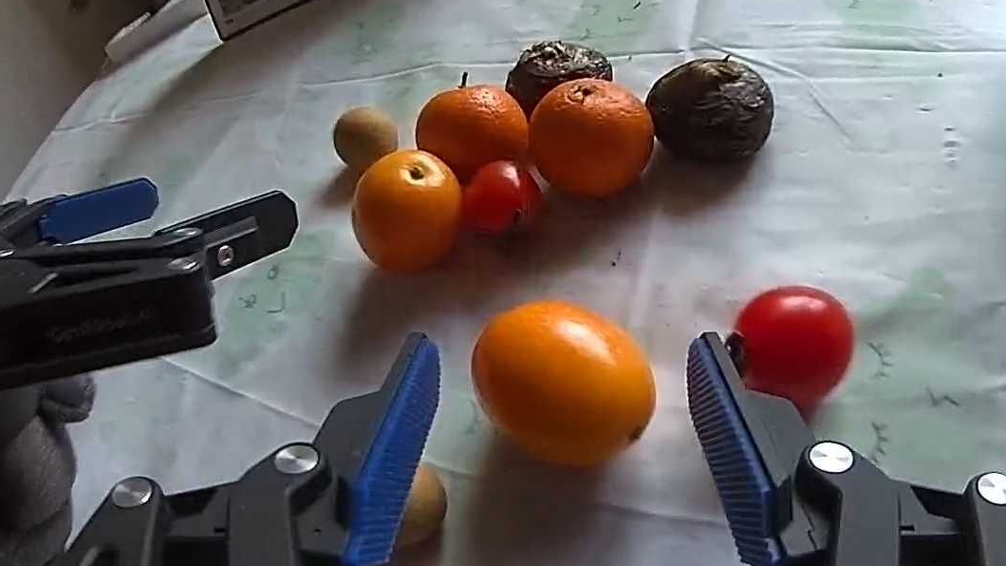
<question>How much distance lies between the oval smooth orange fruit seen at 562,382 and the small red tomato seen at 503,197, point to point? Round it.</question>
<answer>about 7 centimetres</answer>
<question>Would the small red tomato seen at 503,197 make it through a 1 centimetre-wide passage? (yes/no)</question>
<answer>no</answer>
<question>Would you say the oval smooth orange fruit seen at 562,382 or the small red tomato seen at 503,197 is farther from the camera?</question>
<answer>the small red tomato</answer>
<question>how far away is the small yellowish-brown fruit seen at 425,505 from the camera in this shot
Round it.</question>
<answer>about 12 centimetres</answer>
